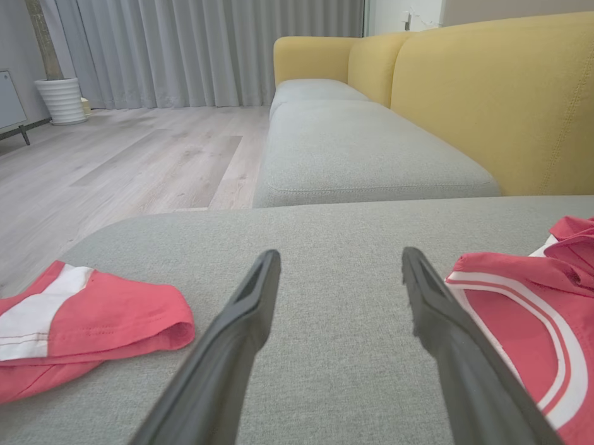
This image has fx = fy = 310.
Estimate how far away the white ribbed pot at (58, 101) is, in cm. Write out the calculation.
Actual size ≈ 27.4 cm
Edges: (46, 104), (80, 96)
Size in the image = √((80 − 46)² + (104 − 96)²) = 35 px
Distance = focal length × actual size ÷ size in the image = 310 × 27.4 ÷ 35 = 242.7 cm
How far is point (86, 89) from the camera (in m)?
3.201
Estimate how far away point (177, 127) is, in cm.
253.6
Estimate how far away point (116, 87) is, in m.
3.250
